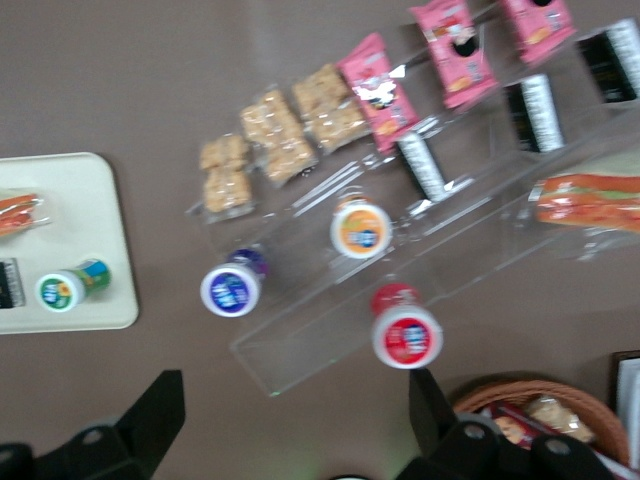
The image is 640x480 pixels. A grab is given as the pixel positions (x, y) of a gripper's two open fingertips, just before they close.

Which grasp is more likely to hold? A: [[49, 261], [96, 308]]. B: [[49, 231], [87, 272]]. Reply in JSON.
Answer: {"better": "A", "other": "finger_hits_object"}

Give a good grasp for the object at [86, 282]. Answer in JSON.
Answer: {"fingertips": [[56, 262], [86, 308]]}

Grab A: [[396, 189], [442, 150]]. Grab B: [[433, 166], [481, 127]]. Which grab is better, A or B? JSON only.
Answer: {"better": "A", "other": "finger_hits_object"}

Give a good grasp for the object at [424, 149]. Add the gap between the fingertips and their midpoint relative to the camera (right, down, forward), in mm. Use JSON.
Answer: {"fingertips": [[396, 178], [439, 154]], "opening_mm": 52, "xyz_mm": [100, -79, 413]}

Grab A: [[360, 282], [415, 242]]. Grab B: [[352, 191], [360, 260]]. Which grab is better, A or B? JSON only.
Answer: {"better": "B", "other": "misses"}

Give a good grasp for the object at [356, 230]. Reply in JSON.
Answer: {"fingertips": [[323, 233], [396, 218]]}

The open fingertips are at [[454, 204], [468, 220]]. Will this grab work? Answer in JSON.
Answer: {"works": true}

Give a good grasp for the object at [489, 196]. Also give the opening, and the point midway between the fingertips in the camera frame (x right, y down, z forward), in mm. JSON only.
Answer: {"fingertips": [[462, 199], [474, 216]], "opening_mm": 30, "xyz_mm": [198, -45, 528]}

